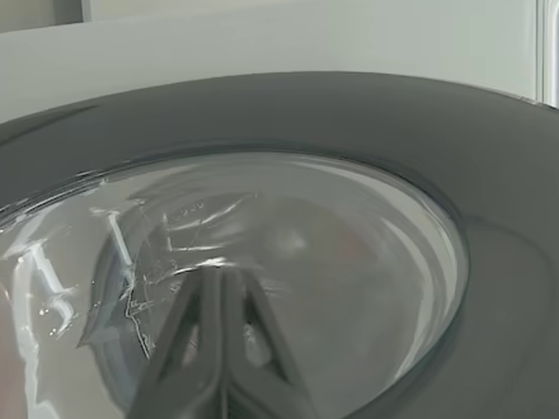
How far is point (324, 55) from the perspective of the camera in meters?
0.453

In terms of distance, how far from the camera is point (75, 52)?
0.479 meters

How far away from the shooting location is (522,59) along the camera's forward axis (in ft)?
1.453

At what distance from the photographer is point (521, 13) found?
0.437 m

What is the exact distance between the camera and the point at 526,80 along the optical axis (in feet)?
1.460
